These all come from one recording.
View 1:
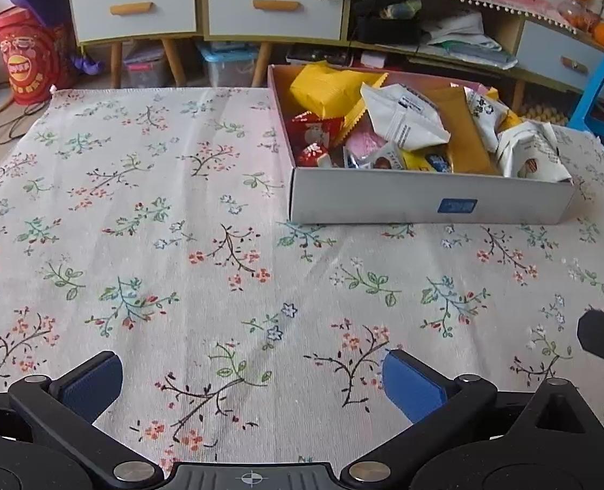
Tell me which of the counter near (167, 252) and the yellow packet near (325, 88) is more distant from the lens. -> That would be the yellow packet.
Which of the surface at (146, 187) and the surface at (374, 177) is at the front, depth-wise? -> That's the surface at (374, 177).
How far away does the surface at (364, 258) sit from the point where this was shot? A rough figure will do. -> 0.27 metres from the camera.
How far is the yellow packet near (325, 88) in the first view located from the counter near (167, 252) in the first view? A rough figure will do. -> Around 0.19 metres.
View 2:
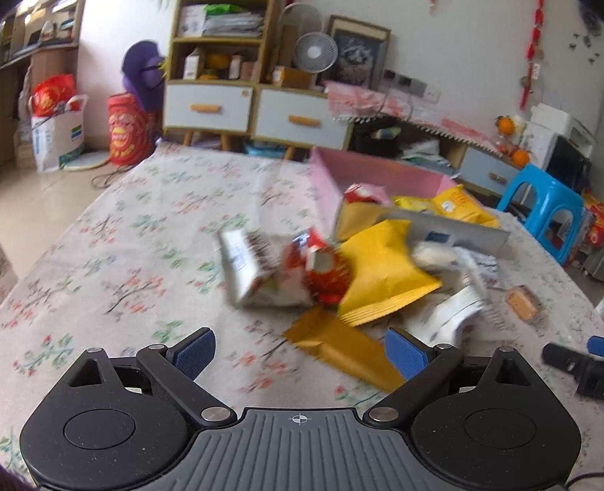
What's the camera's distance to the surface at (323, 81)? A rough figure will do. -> Somewhere near 1.10 metres.
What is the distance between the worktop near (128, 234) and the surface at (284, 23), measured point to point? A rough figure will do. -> Roughly 1.22 metres.
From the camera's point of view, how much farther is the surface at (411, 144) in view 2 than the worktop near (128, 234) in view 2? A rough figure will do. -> by 0.90 metres
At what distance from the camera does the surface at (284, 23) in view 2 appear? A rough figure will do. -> I'd say 0.98 metres.
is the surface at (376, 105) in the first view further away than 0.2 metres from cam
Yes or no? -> Yes
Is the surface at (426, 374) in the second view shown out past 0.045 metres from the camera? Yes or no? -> Yes
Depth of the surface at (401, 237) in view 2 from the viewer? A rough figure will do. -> Around 0.23 metres.
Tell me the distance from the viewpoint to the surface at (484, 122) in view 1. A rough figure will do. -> The camera is 0.31 metres from the surface at (484, 122) in view 1.
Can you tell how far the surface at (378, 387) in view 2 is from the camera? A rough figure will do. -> Approximately 0.16 metres.
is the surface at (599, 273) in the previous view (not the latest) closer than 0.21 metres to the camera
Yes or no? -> No
